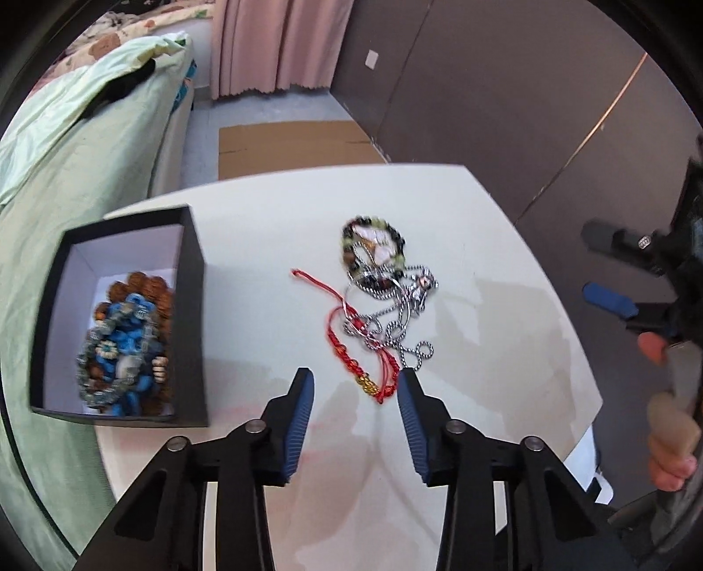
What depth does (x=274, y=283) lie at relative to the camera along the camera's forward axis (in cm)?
18.5

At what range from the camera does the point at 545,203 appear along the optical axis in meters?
0.50

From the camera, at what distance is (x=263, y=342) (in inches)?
6.48

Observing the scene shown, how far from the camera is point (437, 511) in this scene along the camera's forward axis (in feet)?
0.45

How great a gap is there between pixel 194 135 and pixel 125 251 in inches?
47.42

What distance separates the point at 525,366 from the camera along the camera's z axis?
0.670 feet

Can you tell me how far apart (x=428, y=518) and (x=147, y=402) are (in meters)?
0.18

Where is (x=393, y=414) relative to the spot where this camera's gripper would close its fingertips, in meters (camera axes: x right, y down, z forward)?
(0.026, 0.036, 0.033)

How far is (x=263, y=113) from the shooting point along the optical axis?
1.06m

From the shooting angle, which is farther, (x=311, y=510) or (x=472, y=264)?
(x=472, y=264)

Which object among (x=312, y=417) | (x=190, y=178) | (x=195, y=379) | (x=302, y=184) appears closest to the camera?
(x=195, y=379)

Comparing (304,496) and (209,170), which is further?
(209,170)

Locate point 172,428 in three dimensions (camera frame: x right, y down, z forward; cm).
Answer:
(-10.8, 7.4, 12.3)

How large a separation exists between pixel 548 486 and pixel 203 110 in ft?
5.57

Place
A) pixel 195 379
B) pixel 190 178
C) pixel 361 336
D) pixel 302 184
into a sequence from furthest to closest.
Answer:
1. pixel 190 178
2. pixel 302 184
3. pixel 361 336
4. pixel 195 379

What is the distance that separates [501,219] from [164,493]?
37.2 centimetres

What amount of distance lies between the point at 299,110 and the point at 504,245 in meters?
1.37

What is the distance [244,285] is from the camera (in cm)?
17.8

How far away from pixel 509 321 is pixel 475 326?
4.5cm

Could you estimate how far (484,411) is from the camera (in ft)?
0.58

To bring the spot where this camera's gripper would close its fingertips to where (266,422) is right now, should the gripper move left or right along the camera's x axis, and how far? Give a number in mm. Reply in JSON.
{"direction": "left", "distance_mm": 28}

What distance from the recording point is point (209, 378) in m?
0.14

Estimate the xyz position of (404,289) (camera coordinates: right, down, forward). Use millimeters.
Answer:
(39, -13, 208)

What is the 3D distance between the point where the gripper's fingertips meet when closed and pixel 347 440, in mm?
51

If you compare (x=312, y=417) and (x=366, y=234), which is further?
(x=366, y=234)

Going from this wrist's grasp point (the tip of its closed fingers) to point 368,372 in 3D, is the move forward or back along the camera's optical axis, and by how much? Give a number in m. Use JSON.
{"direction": "forward", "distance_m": 0.043}

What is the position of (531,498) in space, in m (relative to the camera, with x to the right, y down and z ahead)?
(0.044, 0.048, 0.043)
